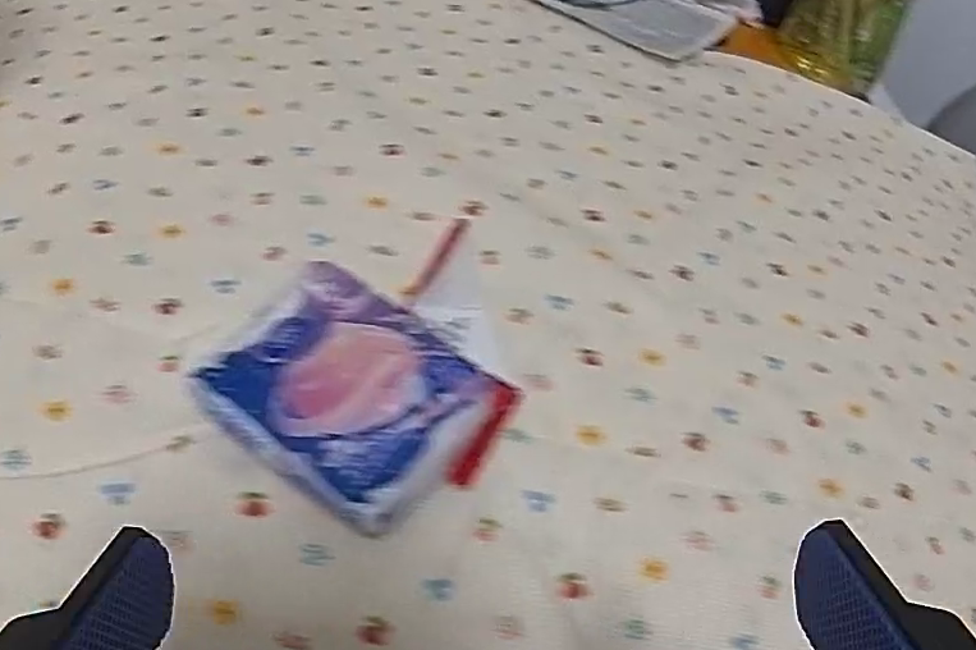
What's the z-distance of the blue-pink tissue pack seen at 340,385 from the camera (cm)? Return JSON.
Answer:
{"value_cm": 20.3}
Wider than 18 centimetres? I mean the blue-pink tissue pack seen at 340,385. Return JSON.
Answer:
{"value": false}
